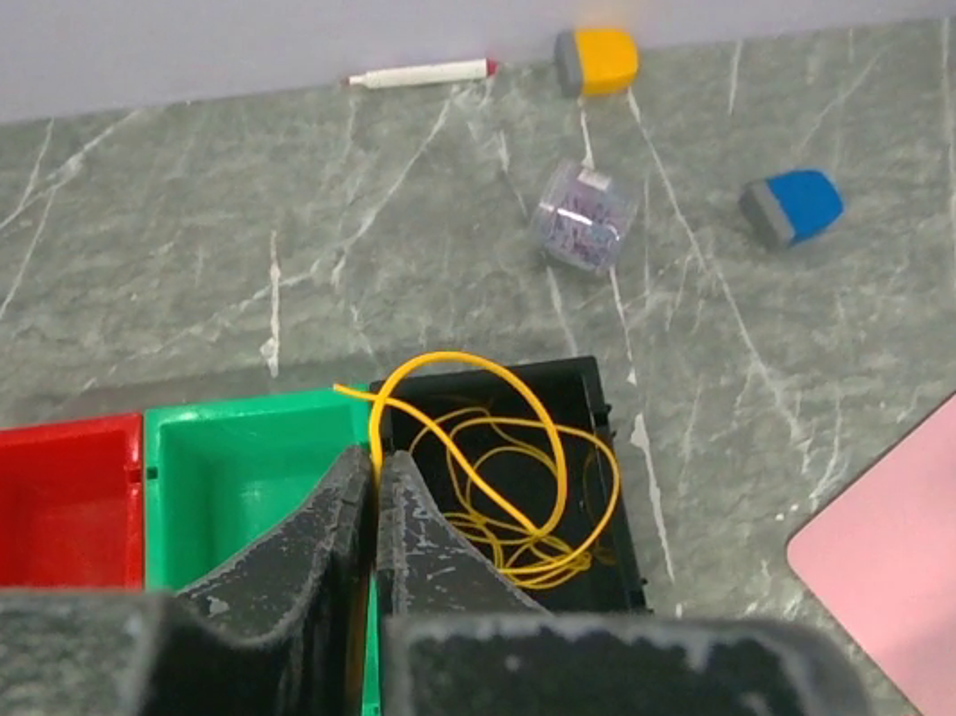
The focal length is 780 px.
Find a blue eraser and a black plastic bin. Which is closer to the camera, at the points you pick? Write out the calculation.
Blue eraser: pixel (791, 203), depth ≈ 49.3 cm
Black plastic bin: pixel (558, 379), depth ≈ 40.7 cm
Comparison: 40.7 < 49.3
Closer: black plastic bin
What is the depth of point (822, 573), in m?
0.436
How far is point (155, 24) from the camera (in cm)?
51.1
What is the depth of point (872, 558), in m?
0.438
